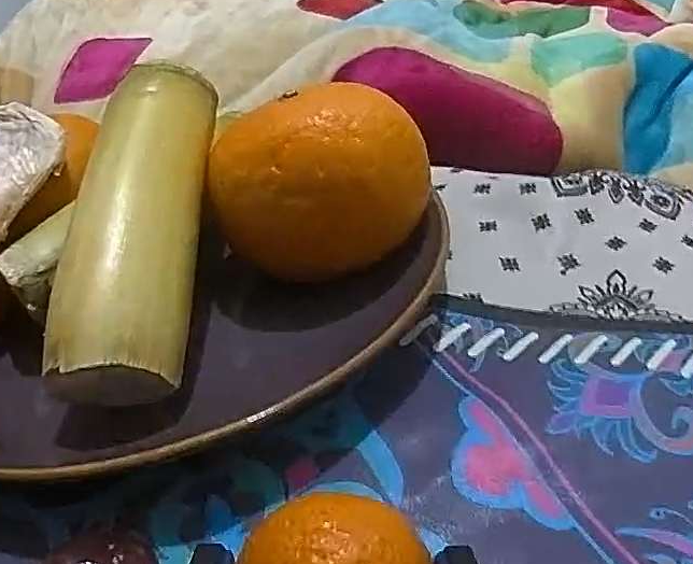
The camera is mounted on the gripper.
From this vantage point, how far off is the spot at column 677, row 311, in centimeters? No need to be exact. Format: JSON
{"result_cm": 18}
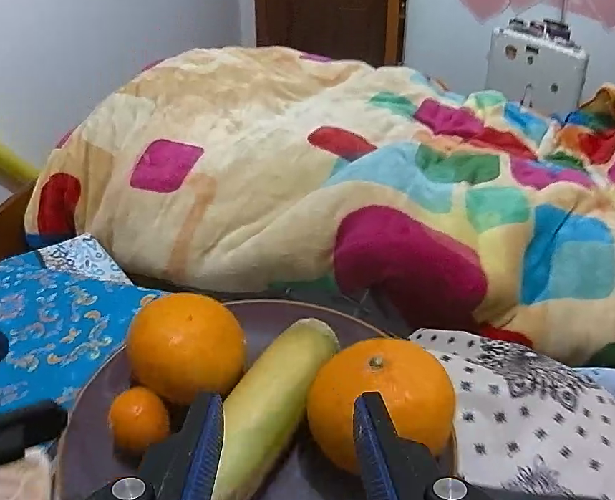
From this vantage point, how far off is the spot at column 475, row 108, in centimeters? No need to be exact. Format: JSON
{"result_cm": 88}
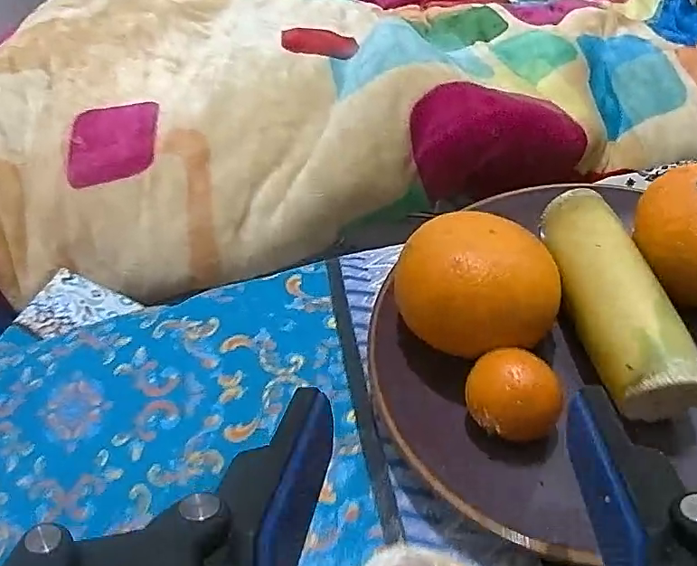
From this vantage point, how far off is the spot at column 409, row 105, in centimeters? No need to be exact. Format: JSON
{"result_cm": 41}
